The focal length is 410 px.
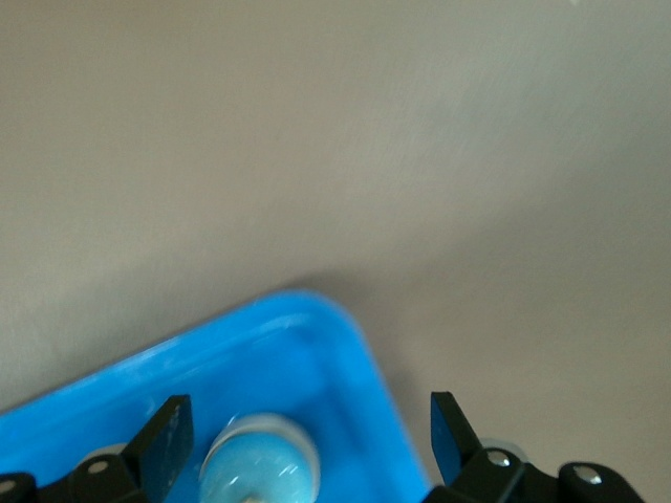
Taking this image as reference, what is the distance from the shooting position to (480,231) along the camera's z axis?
0.753ft

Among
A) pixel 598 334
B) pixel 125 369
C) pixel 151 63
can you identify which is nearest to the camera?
pixel 125 369

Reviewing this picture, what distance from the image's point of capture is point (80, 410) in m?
0.19

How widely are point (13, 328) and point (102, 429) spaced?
0.07m

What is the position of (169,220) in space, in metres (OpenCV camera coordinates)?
(-0.093, -0.018, 0.223)

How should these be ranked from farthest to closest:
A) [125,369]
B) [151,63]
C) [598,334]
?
1. [598,334]
2. [151,63]
3. [125,369]

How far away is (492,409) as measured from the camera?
23.8cm

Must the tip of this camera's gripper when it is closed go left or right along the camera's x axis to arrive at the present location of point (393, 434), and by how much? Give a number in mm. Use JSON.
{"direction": "right", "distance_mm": 39}

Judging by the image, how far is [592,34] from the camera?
224mm

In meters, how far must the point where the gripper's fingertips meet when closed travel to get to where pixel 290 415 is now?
0.07

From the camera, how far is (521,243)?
23.1cm

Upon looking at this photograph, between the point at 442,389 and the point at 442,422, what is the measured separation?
0.11m

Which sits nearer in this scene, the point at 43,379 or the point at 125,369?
the point at 125,369

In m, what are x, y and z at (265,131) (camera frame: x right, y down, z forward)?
(-0.039, -0.066, 0.221)

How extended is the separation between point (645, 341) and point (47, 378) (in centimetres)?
34.6

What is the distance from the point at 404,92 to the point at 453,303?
0.398 ft

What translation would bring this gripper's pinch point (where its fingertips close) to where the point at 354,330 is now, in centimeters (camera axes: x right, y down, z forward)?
(1.9, -2.2, 3.5)

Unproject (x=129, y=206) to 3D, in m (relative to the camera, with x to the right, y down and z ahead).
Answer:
(-0.114, -0.025, 0.221)

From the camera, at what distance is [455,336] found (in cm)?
23.4

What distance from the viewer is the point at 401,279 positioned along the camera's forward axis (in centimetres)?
23.0

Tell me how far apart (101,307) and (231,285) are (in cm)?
7.3

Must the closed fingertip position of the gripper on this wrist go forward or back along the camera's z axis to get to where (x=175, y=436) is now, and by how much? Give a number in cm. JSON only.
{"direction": "back", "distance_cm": 3.0}

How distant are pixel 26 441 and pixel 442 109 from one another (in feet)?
0.93

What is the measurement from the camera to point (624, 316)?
23.7 centimetres

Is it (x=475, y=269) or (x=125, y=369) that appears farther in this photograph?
(x=475, y=269)

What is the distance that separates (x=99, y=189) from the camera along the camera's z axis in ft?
0.72

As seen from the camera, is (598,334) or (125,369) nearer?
(125,369)
